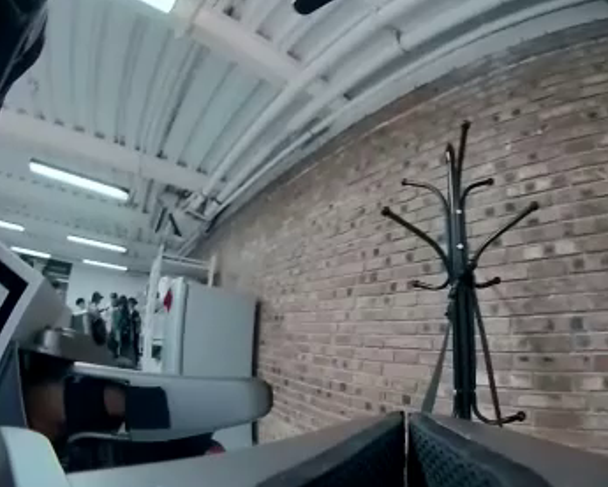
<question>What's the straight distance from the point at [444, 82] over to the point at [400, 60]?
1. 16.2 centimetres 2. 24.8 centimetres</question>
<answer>2. 24.8 centimetres</answer>
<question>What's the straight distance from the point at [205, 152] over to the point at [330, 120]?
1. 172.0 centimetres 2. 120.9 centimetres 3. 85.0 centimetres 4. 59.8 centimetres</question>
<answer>1. 172.0 centimetres</answer>
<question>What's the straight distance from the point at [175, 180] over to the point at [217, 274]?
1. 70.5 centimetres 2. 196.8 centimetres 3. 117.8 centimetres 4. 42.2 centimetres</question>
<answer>3. 117.8 centimetres</answer>
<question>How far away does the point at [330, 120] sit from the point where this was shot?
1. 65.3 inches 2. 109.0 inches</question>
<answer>1. 65.3 inches</answer>
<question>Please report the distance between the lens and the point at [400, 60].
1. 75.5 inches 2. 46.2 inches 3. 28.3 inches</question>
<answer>2. 46.2 inches</answer>
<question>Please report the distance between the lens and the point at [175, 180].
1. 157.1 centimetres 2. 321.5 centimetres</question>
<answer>2. 321.5 centimetres</answer>
